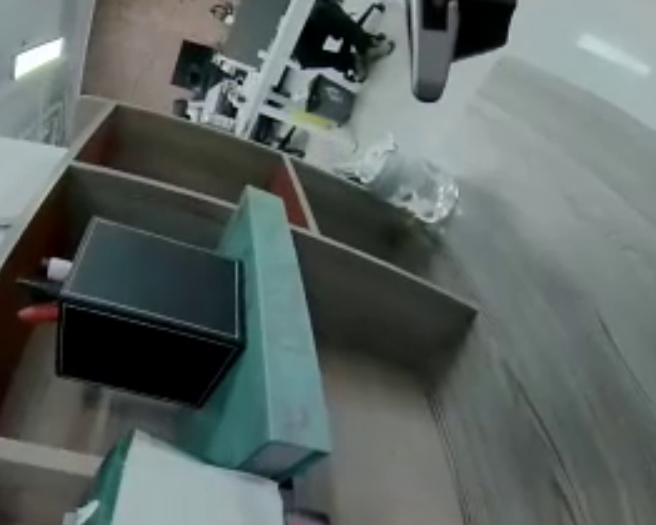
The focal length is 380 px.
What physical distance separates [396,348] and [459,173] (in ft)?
1.077

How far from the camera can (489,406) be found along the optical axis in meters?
0.483

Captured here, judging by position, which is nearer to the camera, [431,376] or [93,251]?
[93,251]

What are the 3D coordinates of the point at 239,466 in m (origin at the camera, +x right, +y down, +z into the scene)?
(-0.041, 0.105, 0.174)

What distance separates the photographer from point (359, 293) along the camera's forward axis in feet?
1.651

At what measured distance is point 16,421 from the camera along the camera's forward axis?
0.719 feet

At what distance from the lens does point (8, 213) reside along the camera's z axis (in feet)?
1.267

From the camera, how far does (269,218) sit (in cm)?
32.2

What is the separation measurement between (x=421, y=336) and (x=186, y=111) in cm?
340.3

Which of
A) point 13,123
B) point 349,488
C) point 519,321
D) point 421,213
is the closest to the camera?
point 349,488

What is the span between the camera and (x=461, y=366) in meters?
0.549

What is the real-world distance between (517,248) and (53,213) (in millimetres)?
562

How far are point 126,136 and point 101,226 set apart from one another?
39.5 centimetres

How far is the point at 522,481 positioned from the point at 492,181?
1.412 feet

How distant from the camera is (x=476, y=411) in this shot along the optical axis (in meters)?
0.495

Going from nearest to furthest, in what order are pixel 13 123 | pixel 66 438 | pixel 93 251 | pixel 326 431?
pixel 326 431
pixel 93 251
pixel 66 438
pixel 13 123

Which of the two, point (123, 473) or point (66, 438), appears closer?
point (123, 473)

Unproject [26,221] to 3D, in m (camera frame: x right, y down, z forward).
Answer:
(-0.216, -0.048, 0.234)

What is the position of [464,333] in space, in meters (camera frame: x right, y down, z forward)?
(0.199, 0.093, 0.570)

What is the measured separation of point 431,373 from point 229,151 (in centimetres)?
46.2

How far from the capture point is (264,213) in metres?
0.323

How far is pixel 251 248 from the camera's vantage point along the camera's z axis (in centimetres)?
28.0
